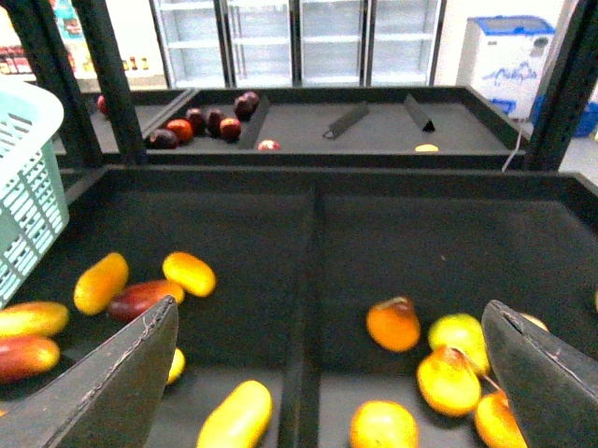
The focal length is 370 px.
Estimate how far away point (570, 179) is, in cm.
88.1
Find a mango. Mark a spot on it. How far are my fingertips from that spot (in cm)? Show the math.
Where the fingertips would meet: pixel (328, 312), depth ≈ 10.0 cm
Mango: pixel (105, 279), depth ≈ 64.2 cm
Forward = object depth - fingertip depth = 64.2 - 10.0 = 54.2 cm
Right of the fingertips ≈ -34.5 cm
Down from the fingertips ≈ 6.6 cm
Total distance = √(forward² + right² + down²) = √(54.2² + (-34.5)² + 6.6²) = 64.6 cm
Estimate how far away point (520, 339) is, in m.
0.09
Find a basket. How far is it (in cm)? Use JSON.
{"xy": [34, 212], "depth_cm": 39.6}
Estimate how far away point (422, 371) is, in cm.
49.4
